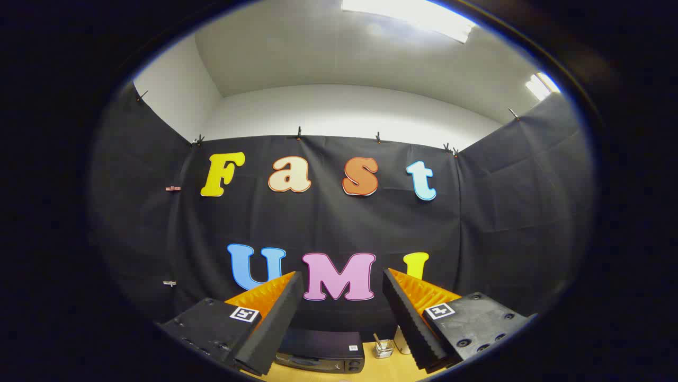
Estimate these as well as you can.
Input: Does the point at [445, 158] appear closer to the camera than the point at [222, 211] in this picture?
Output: No
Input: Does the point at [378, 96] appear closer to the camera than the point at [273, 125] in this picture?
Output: No
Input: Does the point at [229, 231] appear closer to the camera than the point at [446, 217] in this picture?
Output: Yes
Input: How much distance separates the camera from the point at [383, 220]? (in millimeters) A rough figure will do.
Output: 821
